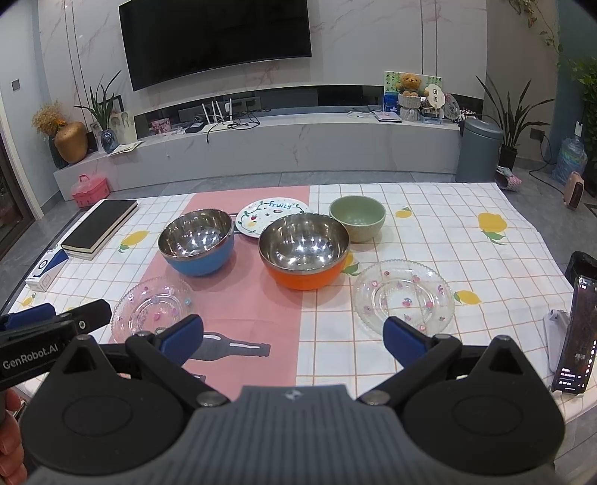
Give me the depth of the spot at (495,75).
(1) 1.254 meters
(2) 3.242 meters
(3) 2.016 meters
(1)
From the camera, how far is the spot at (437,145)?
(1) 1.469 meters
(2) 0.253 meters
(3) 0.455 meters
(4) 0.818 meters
(1)
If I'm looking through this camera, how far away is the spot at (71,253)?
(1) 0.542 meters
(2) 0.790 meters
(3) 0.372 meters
(1)
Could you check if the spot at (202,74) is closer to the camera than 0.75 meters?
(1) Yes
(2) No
(2)
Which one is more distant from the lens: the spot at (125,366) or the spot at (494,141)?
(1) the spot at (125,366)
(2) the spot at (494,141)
(2)
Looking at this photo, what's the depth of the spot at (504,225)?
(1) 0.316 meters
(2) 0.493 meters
(2)
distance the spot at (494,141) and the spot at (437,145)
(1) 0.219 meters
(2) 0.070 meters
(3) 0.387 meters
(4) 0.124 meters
(3)
